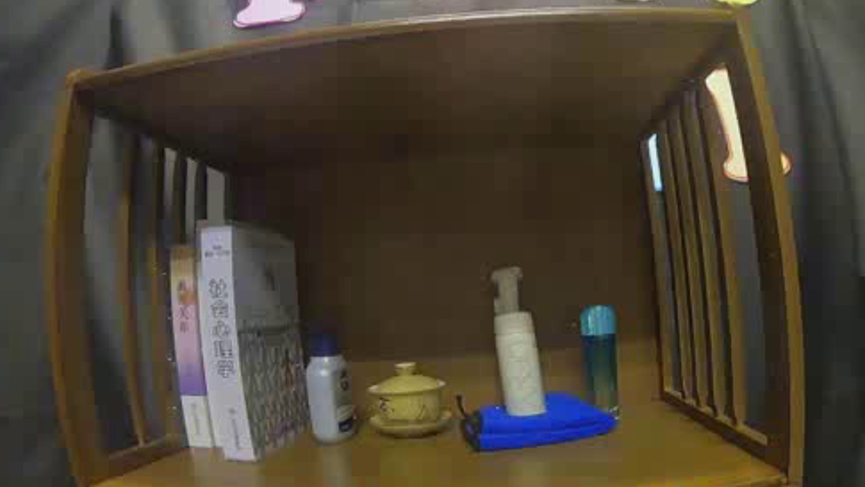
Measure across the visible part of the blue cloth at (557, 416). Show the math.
Actual span ≈ 11.9 cm
Edge pixels: (479, 427), (601, 410)
Span in pixels = √((601 - 479)² + (427 - 410)²) = 123 px
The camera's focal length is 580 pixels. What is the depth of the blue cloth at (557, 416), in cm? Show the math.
Depth = focal length × actual span / span in pixels = 580 × 11.9 / 123 = 56.1 cm
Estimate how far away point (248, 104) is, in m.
0.476
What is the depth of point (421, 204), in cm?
71.0
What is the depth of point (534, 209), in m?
0.712
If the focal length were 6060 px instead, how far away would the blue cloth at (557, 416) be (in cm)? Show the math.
Depth = focal length × actual span / span in pixels = 6060 × 11.9 / 123 = 586.3 cm
